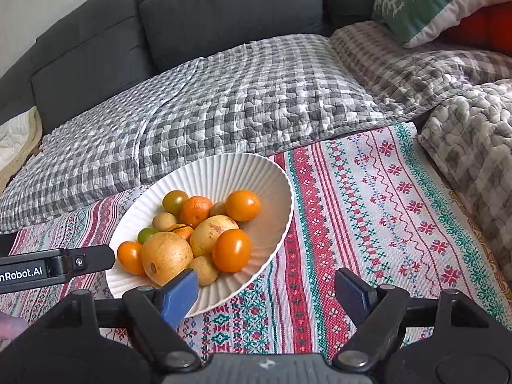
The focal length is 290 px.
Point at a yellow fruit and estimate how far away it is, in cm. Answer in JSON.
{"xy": [208, 232], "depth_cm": 25.3}
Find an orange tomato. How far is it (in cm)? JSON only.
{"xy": [232, 249], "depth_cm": 22.9}
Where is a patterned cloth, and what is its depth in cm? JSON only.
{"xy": [505, 142], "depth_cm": 19.8}
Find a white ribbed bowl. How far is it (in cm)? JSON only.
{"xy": [212, 176], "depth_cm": 34.6}
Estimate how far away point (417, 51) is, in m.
0.366
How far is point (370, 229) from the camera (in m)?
0.254
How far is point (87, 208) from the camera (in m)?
0.430
